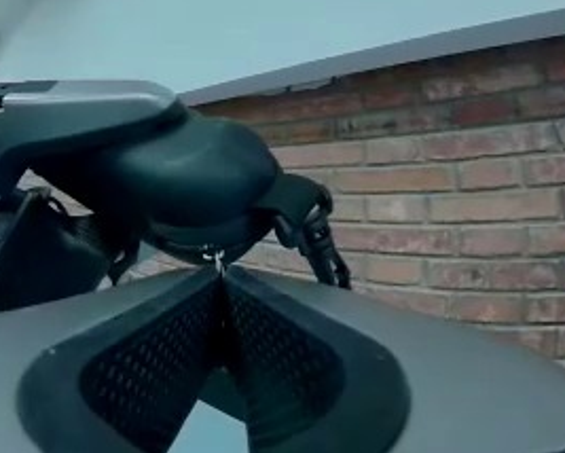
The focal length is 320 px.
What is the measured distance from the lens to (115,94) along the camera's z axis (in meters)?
0.11

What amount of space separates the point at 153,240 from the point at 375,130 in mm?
619

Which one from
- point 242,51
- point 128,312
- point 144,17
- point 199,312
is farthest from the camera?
point 144,17

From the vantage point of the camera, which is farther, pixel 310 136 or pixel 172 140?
pixel 310 136

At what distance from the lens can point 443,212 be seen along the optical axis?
60.1 cm

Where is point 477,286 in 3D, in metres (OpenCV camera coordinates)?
(0.347, 0.123, 0.575)

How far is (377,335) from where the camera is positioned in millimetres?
79

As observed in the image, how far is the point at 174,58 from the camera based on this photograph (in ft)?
2.77

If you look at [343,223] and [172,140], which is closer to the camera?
[172,140]

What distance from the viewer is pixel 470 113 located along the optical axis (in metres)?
0.56

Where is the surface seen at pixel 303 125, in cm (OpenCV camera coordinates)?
(5.5, -23.5, 74.5)

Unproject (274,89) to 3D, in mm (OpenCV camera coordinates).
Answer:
(-15, -348, 780)

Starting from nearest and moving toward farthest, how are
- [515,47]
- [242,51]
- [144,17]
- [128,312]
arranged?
1. [128,312]
2. [515,47]
3. [242,51]
4. [144,17]

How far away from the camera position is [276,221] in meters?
0.13

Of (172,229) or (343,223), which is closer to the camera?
(172,229)

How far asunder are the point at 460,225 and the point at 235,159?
1.898ft

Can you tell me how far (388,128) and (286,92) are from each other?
0.28 meters

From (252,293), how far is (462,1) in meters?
0.61

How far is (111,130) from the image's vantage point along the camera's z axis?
11.5 centimetres

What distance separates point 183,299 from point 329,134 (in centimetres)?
67.3

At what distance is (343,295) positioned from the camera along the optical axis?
99 millimetres

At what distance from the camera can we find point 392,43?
0.52m

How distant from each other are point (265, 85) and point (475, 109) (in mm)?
468
